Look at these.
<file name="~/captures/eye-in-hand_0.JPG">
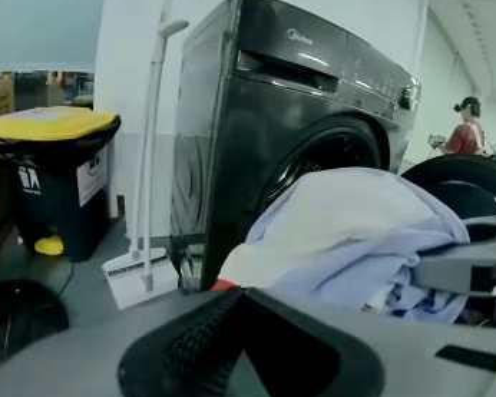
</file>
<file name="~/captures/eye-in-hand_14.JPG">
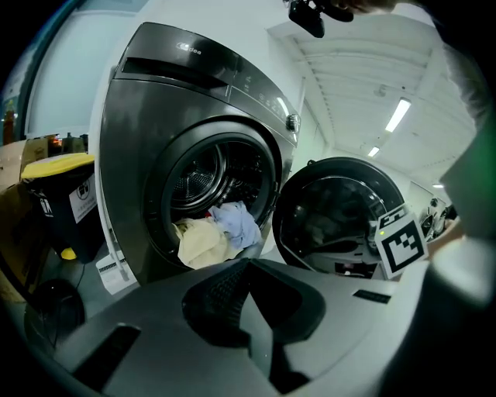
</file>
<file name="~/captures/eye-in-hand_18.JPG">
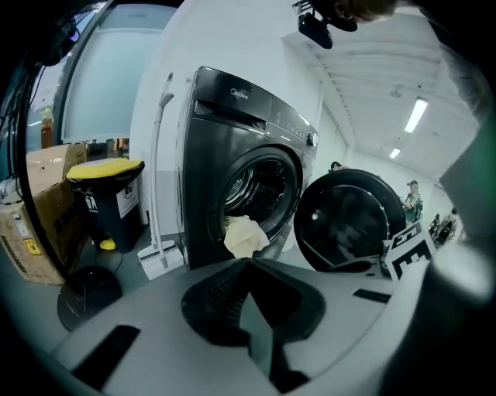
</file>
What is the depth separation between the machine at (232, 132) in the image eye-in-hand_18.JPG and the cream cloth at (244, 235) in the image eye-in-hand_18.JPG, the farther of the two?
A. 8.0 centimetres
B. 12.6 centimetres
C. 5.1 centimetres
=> B. 12.6 centimetres
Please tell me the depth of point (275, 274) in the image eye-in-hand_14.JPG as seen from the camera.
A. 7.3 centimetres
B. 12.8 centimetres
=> A. 7.3 centimetres
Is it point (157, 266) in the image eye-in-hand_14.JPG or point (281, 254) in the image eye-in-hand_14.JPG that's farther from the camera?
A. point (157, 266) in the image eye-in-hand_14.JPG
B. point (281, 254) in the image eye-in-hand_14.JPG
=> B. point (281, 254) in the image eye-in-hand_14.JPG
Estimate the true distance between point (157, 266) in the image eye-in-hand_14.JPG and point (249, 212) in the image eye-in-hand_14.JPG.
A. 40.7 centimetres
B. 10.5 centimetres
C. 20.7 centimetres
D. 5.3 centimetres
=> A. 40.7 centimetres
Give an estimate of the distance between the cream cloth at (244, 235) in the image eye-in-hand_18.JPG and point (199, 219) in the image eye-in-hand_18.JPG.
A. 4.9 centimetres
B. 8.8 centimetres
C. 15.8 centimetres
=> C. 15.8 centimetres
